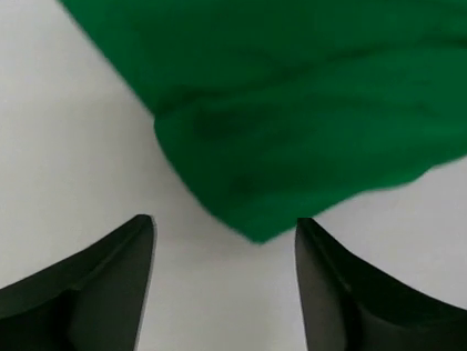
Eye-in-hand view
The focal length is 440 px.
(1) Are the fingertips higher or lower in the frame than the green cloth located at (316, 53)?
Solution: lower
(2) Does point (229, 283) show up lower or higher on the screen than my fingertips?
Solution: lower
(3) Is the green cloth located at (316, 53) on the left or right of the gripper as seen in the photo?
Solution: right
